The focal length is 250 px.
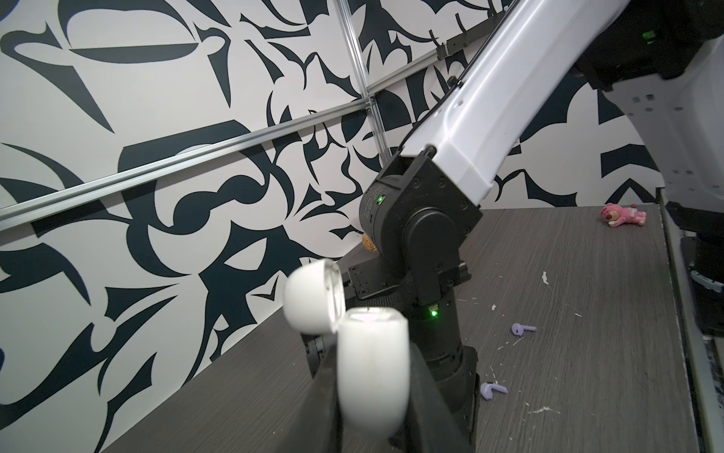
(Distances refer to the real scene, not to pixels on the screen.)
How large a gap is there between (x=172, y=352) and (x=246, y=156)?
1.495 feet

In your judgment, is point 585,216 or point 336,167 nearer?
point 585,216

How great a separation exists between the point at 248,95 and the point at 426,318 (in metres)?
0.712

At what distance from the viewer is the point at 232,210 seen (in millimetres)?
644

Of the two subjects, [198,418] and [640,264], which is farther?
[198,418]

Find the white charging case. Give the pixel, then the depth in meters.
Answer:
[372,353], 0.065 meters

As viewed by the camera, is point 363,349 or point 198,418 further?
point 198,418

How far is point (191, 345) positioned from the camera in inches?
22.83

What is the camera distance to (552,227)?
0.573 metres

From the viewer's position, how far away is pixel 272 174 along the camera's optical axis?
2.358ft

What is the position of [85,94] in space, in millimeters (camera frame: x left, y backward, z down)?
(530, -468, -211)

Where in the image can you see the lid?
(313, 298)

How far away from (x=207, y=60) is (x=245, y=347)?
63.7cm

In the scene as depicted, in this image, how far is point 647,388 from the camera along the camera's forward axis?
270 millimetres

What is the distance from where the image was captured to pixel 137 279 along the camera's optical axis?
1.706 feet

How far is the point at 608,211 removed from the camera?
20.21 inches

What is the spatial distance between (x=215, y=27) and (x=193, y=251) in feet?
1.661

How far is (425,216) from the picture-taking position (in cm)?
14.8

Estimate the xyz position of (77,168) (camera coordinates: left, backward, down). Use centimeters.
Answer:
(53.7, -46.2, -8.1)
